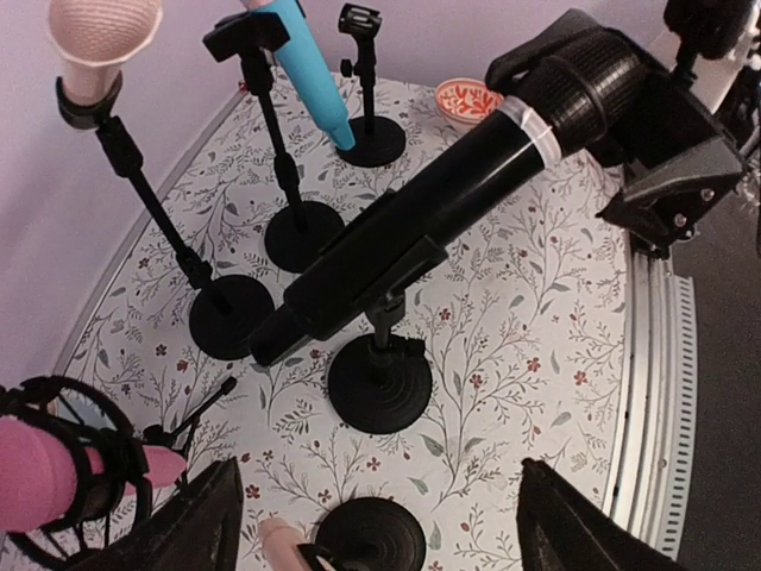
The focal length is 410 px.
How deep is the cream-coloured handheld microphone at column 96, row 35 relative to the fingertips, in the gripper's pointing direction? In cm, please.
6.8 cm.

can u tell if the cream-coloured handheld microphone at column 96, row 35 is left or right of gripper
Left.

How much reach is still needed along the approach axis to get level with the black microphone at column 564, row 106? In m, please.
0.098 m.

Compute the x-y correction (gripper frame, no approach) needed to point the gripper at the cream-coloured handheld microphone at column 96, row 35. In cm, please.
10.1 cm left, then 12.2 cm up.

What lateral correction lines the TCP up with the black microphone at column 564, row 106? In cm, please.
7.6 cm right.

